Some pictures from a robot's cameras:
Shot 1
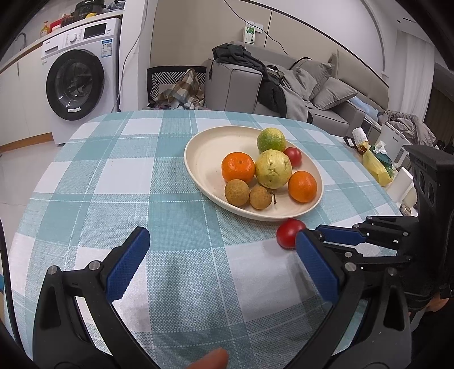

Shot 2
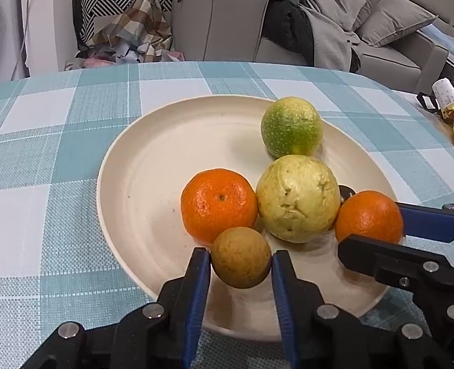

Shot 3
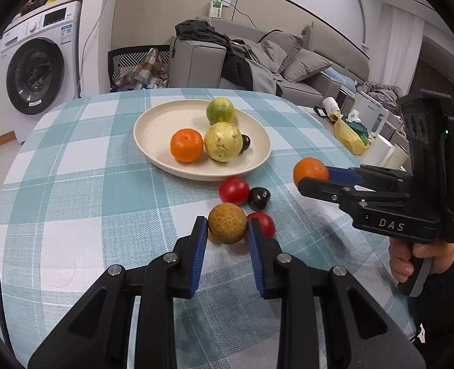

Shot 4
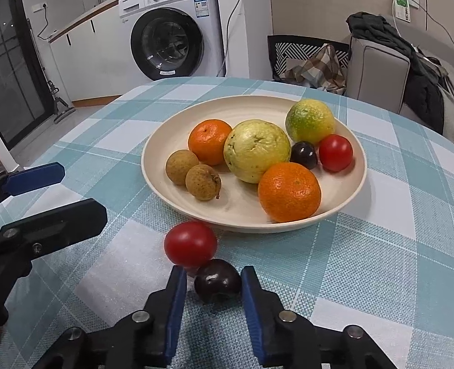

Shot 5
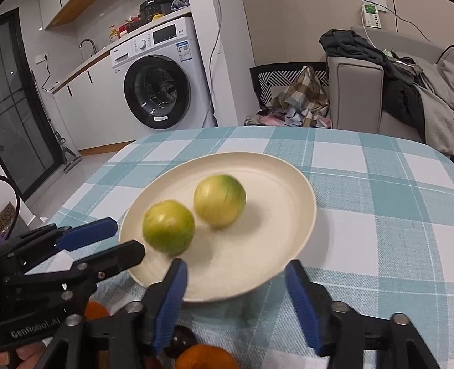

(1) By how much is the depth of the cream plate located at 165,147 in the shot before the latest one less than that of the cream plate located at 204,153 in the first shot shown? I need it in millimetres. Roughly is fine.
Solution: 35 mm
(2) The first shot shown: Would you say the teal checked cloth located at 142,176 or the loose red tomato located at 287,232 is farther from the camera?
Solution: The teal checked cloth
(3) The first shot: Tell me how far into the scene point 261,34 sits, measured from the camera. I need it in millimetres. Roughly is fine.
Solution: 1176 mm
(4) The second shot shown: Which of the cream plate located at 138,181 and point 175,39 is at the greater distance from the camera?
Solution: Point 175,39
